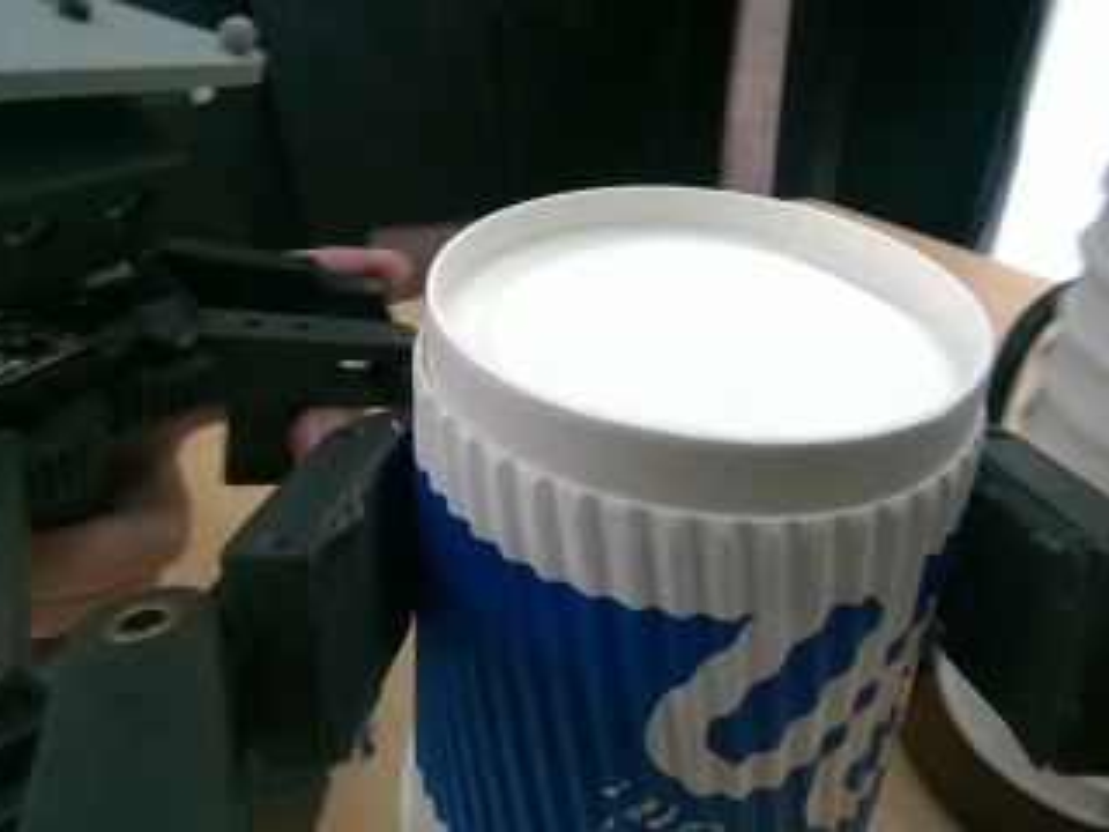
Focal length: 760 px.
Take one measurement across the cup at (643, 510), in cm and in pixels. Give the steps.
Physical size ≈ 5.1 cm
Opposite edges: (421, 506), (958, 518)
Apparent size = √((958 − 421)² + (518 − 506)²) = 537 px
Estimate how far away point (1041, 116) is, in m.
1.422
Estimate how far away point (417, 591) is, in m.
0.084
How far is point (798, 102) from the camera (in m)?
1.523
